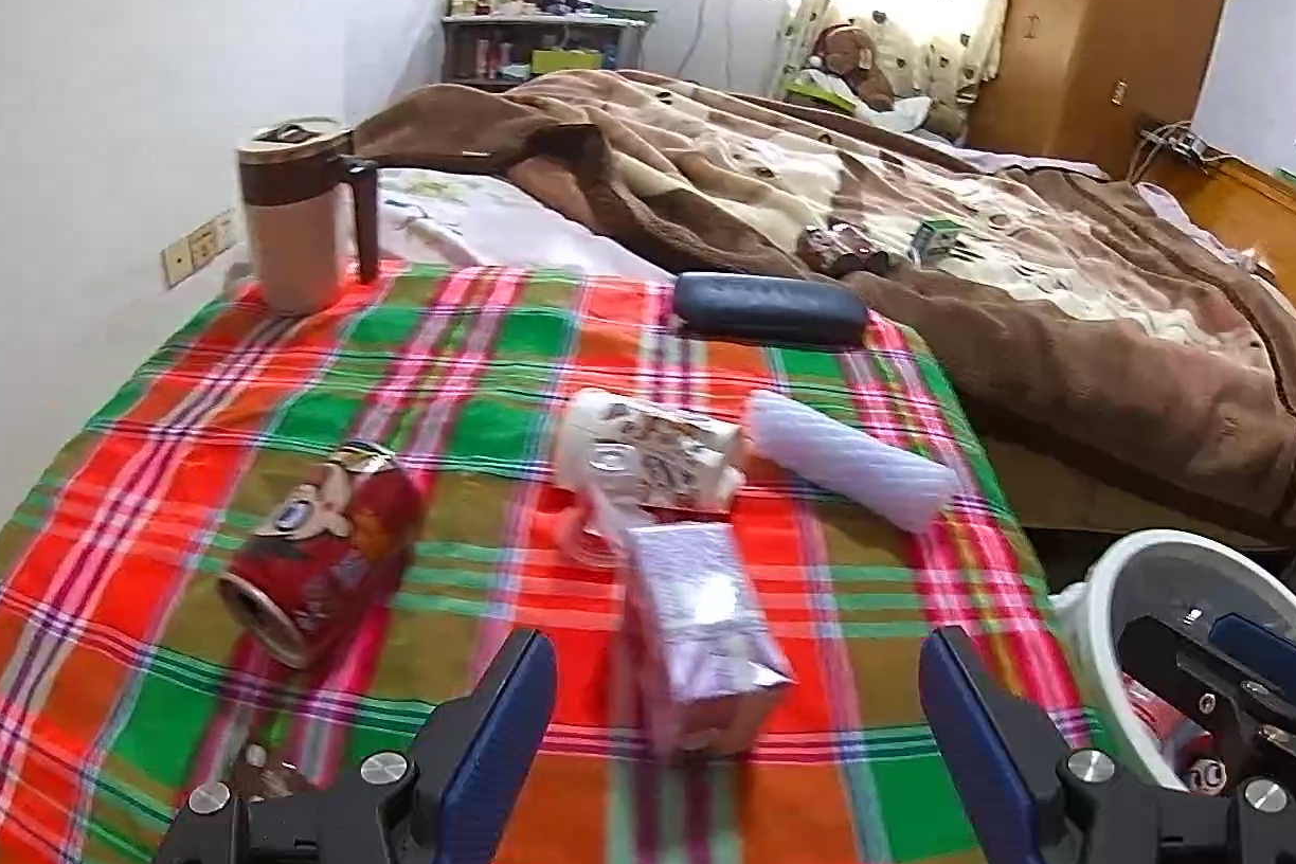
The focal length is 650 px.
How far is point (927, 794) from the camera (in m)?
0.21
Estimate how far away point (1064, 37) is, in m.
1.62
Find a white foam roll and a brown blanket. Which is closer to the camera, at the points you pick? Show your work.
White foam roll: at (900, 484), depth ~ 30.4 cm
Brown blanket: at (1089, 337), depth ~ 71.2 cm
Depths: 30.4 < 71.2
Answer: white foam roll
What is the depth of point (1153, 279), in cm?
111.3
